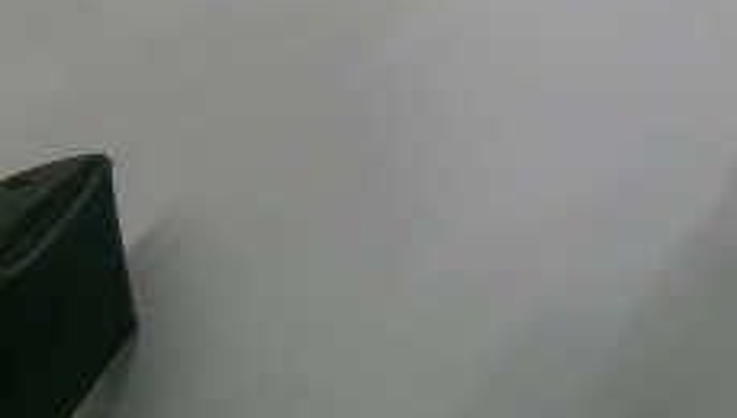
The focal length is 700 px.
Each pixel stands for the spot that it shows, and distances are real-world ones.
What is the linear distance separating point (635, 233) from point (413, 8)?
5.1cm

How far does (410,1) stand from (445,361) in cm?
5.9

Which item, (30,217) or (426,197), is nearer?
(30,217)

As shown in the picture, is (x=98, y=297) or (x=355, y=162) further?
(x=355, y=162)

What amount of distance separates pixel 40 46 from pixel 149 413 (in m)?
0.062

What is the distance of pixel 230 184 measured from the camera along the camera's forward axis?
4.10 inches

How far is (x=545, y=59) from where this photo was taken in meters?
0.109

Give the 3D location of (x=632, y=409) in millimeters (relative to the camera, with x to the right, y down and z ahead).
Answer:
(34, 26, 89)

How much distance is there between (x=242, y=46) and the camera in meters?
0.113

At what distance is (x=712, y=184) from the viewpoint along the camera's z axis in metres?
0.099

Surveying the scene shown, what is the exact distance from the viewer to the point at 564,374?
9.1cm

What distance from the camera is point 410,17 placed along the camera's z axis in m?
0.113

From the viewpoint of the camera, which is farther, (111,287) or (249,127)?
(249,127)

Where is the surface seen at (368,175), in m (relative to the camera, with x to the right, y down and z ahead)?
(0.000, -0.005, 0.103)

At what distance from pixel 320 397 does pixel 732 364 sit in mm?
55

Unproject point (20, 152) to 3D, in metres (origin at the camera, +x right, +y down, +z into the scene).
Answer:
(-0.052, -0.008, 0.108)

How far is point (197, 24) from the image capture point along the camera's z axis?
0.377 feet

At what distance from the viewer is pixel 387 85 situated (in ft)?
0.357

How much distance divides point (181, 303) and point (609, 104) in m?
0.070

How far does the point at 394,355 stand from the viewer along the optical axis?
0.307 ft

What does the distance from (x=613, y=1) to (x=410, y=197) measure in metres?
0.049
